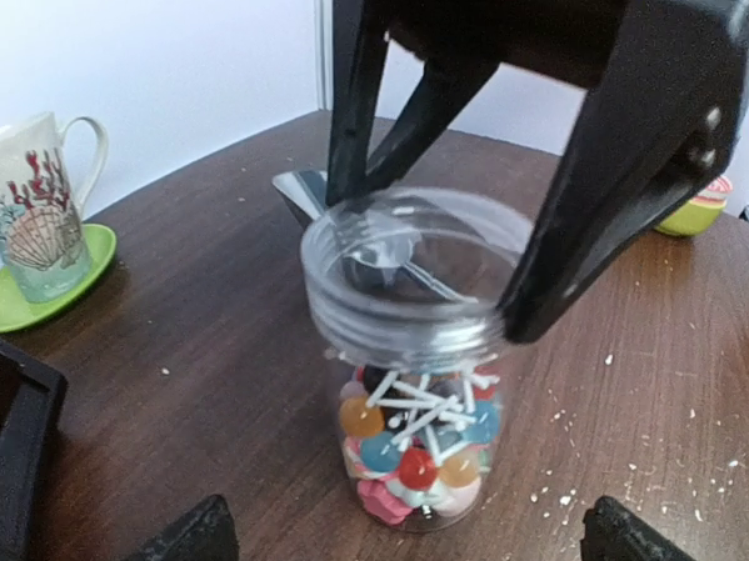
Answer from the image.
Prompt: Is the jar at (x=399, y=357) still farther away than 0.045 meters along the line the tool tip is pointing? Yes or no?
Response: No.

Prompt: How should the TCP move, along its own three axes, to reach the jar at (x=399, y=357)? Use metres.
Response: 0.003 meters left / 0.036 meters up / 0.021 meters forward.

